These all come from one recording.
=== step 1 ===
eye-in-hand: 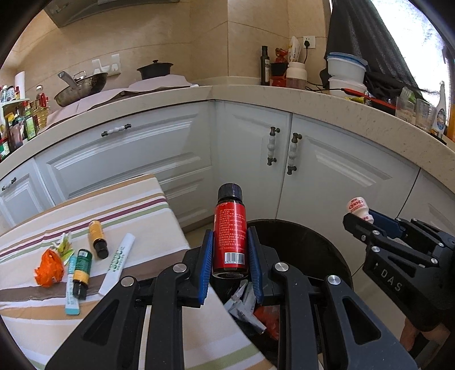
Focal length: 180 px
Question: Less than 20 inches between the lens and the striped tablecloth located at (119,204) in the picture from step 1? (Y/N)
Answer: Y.

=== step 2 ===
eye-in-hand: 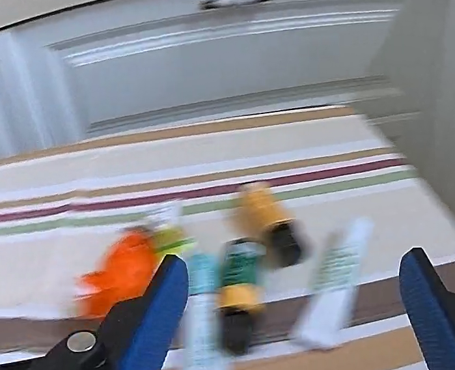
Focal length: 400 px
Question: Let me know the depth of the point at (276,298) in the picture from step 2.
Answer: About 9.1 inches from the camera.

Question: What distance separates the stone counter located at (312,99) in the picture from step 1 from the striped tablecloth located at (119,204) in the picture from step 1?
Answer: roughly 17.8 inches

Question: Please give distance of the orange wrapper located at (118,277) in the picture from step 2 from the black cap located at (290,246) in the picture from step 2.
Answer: About 4.1 inches.

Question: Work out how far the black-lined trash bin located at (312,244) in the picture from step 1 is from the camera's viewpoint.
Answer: That's 12.6 inches.

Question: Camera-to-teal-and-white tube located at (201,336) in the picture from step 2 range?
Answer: Around 8.1 inches.

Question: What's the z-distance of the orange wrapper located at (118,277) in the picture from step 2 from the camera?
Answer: Around 8.4 inches.

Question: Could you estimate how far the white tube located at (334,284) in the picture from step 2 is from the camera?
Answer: It's roughly 8.7 inches from the lens.

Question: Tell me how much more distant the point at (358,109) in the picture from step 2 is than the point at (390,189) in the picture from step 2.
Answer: Something like 19.2 inches.

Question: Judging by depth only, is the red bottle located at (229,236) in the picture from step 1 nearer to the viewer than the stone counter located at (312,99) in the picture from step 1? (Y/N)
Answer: Y.

